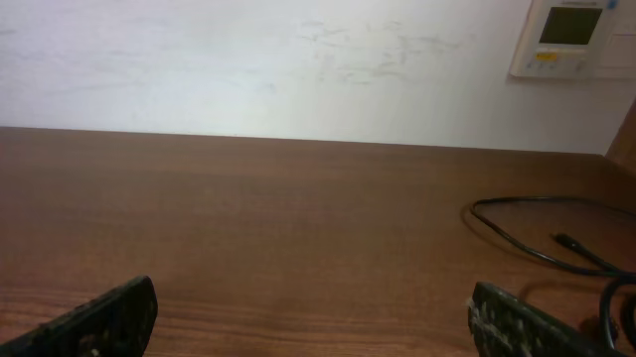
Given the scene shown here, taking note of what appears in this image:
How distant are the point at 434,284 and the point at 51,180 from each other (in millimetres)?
532

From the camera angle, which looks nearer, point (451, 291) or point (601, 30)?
point (451, 291)

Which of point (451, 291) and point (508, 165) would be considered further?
point (508, 165)

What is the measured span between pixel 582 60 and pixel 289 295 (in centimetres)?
62.2

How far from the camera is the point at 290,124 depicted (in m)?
0.618

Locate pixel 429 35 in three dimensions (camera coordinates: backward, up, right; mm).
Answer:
(-535, 238, 191)

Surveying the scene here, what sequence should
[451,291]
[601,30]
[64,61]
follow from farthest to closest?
1. [64,61]
2. [601,30]
3. [451,291]

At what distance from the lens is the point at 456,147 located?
634 millimetres

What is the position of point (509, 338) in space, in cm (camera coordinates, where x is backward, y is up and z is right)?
(-7.7, -3.9, 4.7)

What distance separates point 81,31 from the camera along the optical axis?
1.775 feet

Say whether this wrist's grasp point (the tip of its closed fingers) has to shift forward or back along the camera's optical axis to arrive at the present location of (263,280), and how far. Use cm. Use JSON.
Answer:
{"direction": "forward", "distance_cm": 22.4}

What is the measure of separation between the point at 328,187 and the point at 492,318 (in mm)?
398

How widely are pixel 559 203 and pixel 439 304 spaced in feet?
1.007

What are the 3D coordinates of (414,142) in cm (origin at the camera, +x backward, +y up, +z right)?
(-63.2, 6.9, 19.6)

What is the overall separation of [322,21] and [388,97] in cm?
17.5

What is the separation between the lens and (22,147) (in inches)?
21.62

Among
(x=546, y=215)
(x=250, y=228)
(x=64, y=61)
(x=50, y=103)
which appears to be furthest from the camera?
(x=50, y=103)

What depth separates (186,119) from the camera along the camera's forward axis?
616 millimetres

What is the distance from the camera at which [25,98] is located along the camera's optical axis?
60.0 cm

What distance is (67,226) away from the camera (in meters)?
0.377

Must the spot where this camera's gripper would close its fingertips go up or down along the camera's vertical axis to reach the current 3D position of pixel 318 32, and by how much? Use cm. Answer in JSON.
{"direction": "up", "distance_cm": 27.8}

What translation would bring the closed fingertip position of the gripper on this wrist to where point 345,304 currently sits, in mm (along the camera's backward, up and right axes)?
(-204, -83, 28)

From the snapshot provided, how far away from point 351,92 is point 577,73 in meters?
0.395

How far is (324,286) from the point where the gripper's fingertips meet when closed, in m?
0.233

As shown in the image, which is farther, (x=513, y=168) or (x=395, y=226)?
(x=513, y=168)

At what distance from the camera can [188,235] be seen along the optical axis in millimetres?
372

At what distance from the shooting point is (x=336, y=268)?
1.110ft
